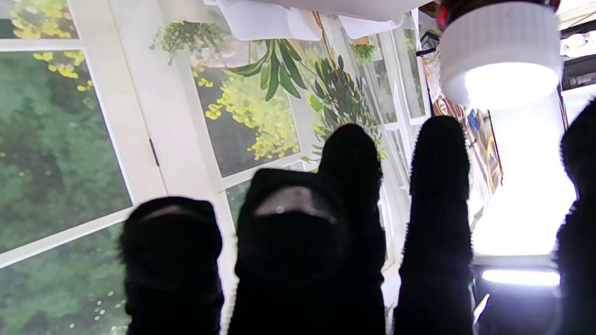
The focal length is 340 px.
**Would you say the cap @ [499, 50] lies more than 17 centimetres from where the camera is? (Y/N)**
N

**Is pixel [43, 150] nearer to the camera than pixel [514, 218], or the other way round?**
Pixel [43, 150]

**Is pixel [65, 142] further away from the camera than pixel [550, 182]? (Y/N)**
N

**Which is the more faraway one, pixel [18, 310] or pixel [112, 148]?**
Pixel [112, 148]

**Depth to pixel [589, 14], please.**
Roughly 182.0 centimetres

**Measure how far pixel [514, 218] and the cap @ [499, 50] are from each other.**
Roughly 360.7 centimetres

